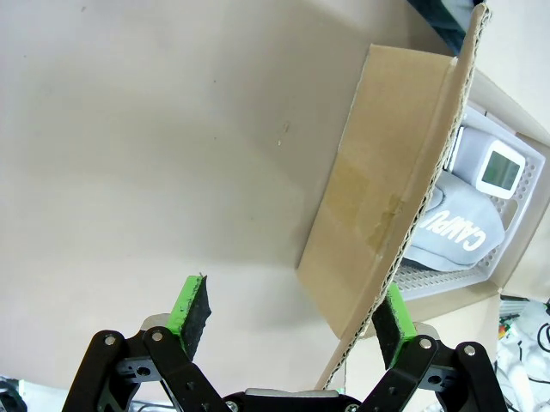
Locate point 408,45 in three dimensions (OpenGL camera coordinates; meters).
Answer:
(0.134, 0.186, -0.272)

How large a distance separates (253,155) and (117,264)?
155mm

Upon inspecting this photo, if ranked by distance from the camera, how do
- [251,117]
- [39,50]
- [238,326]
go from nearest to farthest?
1. [39,50]
2. [251,117]
3. [238,326]

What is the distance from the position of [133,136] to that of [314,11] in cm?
18.2

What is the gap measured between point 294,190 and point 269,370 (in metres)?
0.27

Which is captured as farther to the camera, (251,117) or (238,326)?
(238,326)

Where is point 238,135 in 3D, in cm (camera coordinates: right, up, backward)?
(-3.5, 7.2, -24.8)

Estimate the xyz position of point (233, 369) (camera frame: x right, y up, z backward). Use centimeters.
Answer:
(-6.3, -19.3, -37.1)

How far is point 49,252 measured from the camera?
0.21m

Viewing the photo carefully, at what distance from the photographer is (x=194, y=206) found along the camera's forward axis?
25.8 centimetres

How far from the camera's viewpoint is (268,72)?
234mm

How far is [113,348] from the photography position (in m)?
0.09

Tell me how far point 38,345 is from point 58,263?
11.5 centimetres

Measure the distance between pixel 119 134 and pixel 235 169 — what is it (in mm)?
102

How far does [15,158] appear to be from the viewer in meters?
0.17

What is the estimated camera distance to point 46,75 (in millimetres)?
161

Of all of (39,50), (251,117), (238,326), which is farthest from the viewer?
(238,326)

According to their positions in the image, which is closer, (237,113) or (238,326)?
(237,113)

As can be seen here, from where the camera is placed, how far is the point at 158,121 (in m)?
0.22

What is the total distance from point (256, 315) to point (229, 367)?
0.09 m

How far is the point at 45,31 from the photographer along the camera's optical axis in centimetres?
14.5

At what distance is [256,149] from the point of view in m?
0.26
